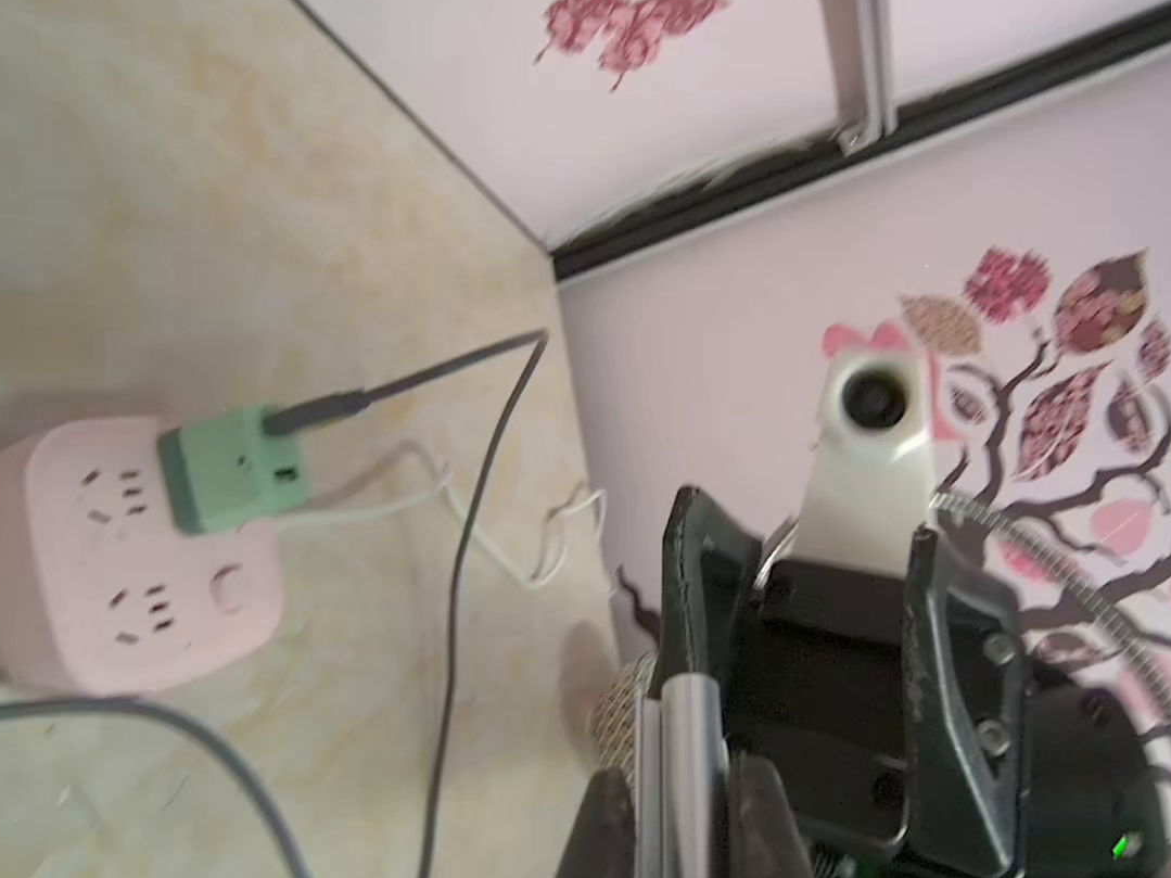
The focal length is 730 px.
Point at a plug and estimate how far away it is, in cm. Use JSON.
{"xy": [237, 471], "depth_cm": 27.9}
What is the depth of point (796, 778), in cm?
18.5
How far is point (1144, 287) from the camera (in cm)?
75.0
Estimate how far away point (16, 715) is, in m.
0.240
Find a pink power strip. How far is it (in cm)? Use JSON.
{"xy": [128, 607], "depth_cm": 25.8}
